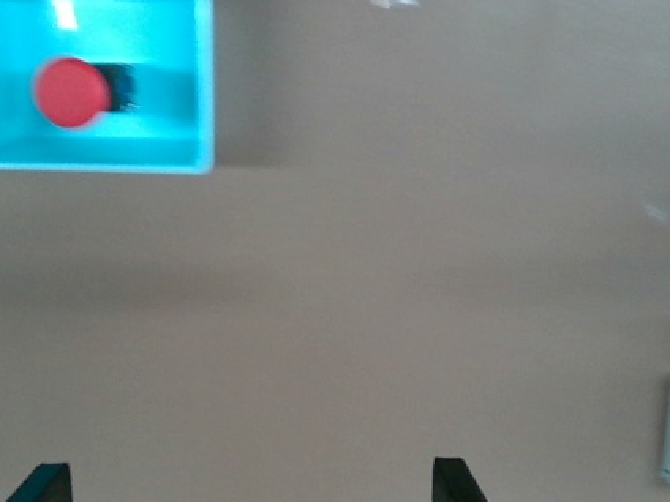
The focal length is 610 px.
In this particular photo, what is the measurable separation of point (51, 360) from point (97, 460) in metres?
0.09

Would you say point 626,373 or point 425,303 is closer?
point 425,303

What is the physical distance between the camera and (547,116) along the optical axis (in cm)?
42.3

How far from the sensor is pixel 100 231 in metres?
0.42

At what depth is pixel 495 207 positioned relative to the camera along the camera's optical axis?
1.444 ft

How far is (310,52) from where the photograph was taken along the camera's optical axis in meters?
0.40

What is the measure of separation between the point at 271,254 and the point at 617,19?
0.912 feet

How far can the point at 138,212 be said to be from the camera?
1.384 ft

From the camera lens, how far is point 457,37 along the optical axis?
1.322 feet

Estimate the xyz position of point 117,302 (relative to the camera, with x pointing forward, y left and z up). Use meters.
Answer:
(0.440, 0.160, -0.038)

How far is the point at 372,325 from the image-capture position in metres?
0.46

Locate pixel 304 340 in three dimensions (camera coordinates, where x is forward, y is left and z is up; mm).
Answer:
(461, 24, -67)

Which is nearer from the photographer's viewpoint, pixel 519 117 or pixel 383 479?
pixel 519 117

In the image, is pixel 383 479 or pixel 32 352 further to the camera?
pixel 383 479

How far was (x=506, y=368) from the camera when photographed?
48.0 centimetres

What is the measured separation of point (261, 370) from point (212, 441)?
0.244ft

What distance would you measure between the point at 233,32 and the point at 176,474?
34.3cm

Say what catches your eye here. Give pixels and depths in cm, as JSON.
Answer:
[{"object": "bin", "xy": [180, 65], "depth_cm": 39.4}, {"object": "button", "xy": [71, 93], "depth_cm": 32.0}]
